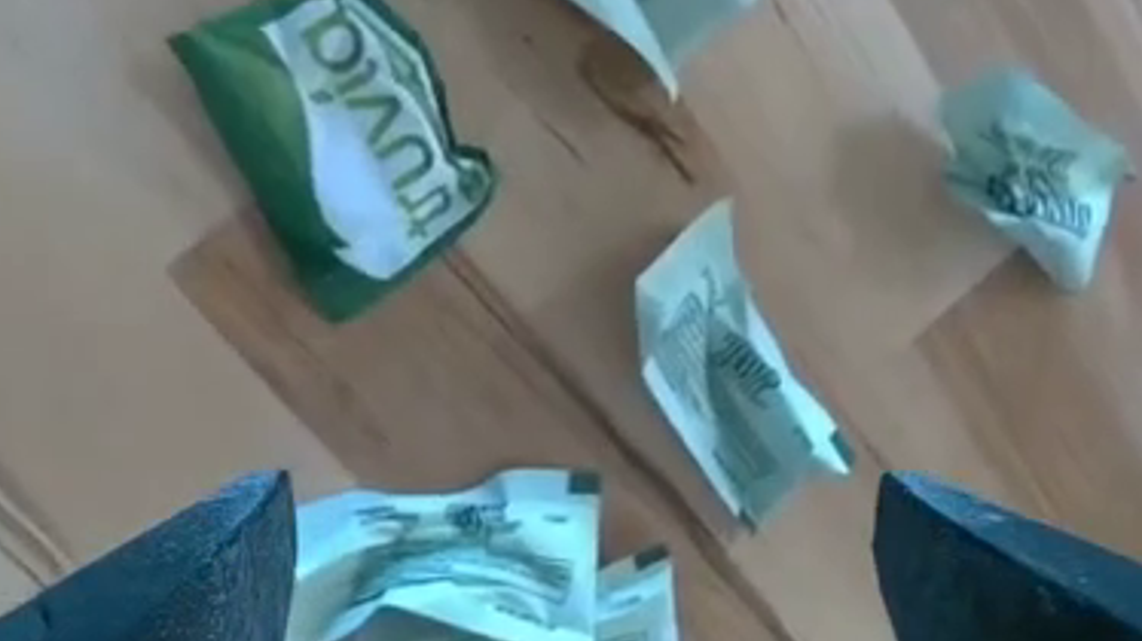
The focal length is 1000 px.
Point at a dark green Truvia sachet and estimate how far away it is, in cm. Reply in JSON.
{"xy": [343, 135], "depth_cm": 15.9}
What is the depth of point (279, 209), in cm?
16.0
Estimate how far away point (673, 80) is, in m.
0.171
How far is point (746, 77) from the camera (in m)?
0.179
